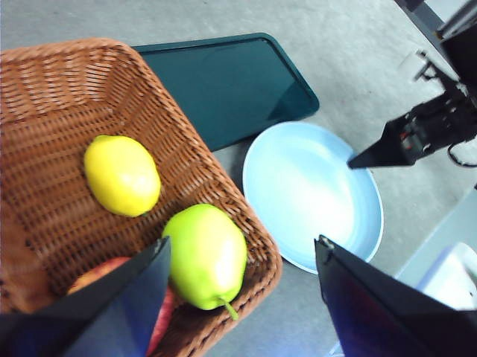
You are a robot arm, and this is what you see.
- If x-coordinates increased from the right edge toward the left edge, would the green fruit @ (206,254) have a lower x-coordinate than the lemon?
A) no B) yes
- B) yes
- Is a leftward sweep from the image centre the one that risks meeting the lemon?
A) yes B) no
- A) yes
